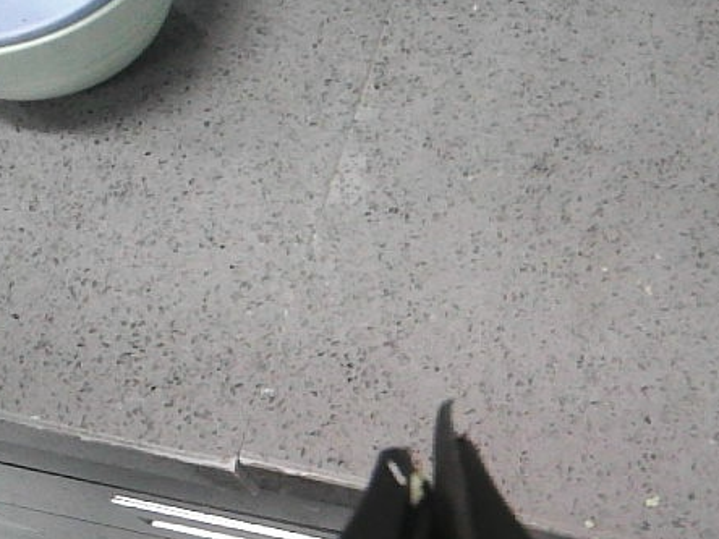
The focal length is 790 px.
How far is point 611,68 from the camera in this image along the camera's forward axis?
1.102 feet

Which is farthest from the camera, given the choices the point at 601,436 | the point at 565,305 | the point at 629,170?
the point at 629,170

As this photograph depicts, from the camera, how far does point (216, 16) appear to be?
0.378 metres

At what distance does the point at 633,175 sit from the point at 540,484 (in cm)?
13.0

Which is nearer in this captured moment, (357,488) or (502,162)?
(357,488)

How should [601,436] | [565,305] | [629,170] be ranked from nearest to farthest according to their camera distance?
[601,436] < [565,305] < [629,170]

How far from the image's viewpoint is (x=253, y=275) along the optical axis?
12.06 inches

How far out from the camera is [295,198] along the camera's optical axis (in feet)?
1.056

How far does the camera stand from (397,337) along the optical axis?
286mm

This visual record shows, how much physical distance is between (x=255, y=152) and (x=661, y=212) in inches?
6.52

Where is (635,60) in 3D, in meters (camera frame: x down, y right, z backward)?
(-0.090, 0.119, -0.337)

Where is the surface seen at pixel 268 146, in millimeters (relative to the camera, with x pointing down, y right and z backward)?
(-51, -38, -337)

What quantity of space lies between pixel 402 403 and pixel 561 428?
55 millimetres

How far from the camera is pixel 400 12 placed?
1.200 ft

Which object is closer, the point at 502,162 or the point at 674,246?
the point at 674,246

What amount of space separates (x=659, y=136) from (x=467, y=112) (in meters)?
0.079

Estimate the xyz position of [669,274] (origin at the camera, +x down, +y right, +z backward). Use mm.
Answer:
(2, 114, -284)

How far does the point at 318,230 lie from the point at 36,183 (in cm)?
12.1

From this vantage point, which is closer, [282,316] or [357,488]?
[357,488]

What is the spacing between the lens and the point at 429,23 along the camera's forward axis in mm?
360

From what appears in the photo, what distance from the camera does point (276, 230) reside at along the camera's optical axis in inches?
12.42

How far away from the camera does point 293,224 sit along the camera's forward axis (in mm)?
316

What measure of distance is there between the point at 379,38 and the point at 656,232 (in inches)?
5.96
